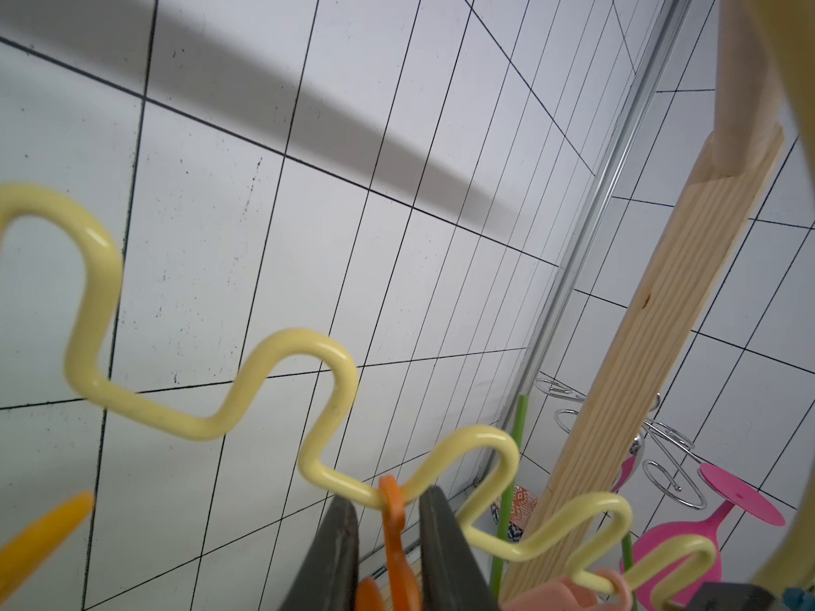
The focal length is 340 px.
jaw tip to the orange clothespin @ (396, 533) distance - 0.011 m
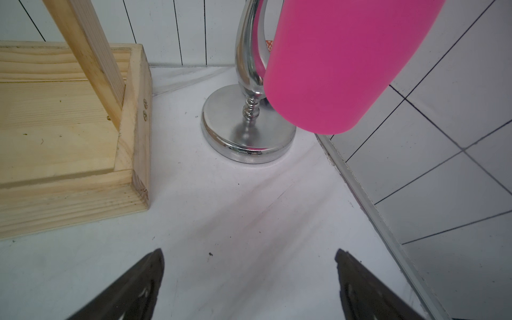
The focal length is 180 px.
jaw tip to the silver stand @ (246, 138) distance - 0.169 m
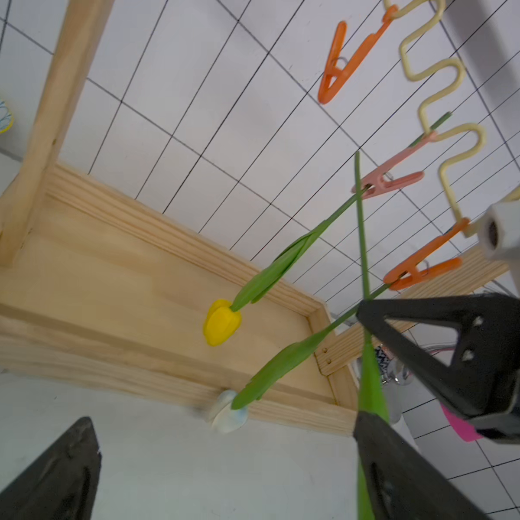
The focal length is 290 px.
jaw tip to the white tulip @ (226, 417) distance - 0.239 m
